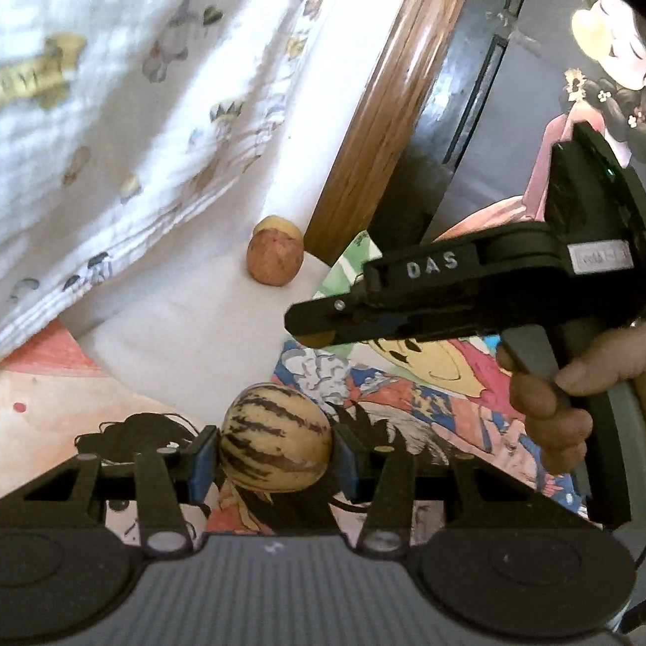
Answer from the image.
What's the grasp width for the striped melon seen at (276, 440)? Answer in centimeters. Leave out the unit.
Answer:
4.1
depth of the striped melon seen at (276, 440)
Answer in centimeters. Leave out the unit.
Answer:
12.2
